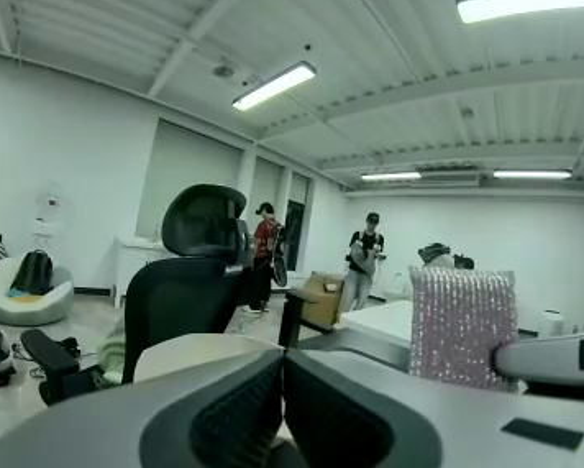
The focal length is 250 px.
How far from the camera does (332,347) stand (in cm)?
80.3

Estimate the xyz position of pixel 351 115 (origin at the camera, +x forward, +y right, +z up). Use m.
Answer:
(2.918, 0.768, 1.500)

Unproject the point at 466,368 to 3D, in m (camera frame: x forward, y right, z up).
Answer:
(0.148, 0.128, -0.099)

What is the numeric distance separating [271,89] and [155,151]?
1.960m

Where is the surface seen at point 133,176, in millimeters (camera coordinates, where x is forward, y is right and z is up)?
(2911, -2120, 770)

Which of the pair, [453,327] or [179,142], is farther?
[179,142]

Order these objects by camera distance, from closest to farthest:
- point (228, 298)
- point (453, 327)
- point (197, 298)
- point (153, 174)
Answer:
1. point (453, 327)
2. point (197, 298)
3. point (228, 298)
4. point (153, 174)

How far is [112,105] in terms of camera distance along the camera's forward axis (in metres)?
2.577

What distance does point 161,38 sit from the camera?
6.349ft

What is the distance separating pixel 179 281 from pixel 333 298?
301.8 centimetres

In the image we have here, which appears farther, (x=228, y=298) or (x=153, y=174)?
(x=153, y=174)

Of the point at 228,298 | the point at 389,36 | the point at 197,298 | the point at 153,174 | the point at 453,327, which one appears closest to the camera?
the point at 453,327

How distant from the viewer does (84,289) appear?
2.510m

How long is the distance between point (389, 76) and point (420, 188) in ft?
9.798

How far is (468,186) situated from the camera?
413.3 cm

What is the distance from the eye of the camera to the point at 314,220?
17.444 ft

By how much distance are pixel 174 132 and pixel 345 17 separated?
9.229 feet

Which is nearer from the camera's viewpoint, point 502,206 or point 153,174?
point 153,174

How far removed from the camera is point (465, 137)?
3.105 meters

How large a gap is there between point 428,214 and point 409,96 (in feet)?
10.286

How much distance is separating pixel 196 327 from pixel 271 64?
2.686 meters

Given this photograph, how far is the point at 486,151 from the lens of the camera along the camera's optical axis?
10.215ft

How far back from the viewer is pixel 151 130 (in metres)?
3.026
